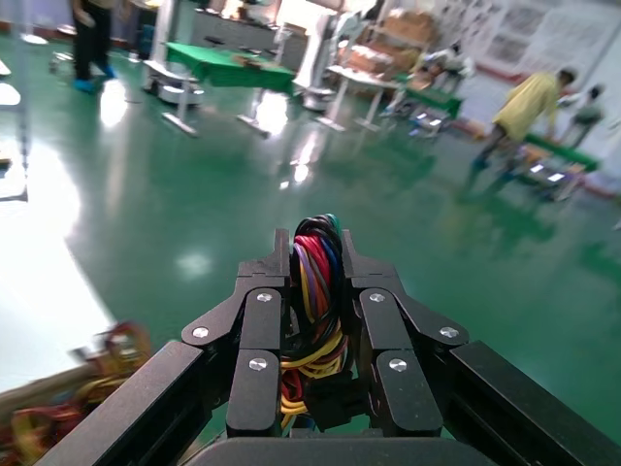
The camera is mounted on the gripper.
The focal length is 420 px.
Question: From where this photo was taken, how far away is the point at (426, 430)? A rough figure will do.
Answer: 7 centimeters

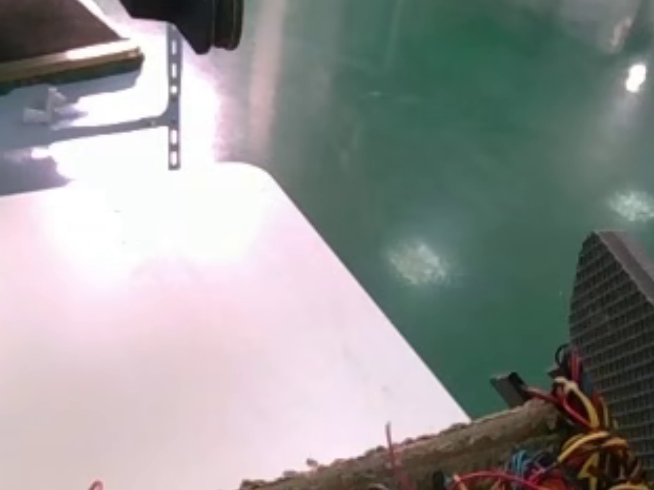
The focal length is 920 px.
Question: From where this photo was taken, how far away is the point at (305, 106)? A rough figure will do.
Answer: 257 centimeters

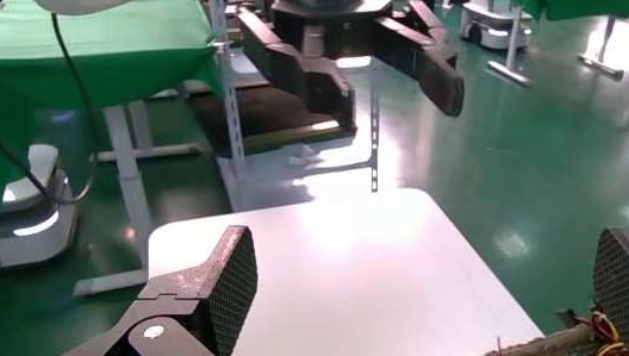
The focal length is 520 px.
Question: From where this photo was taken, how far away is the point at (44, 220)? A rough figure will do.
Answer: 187 centimeters

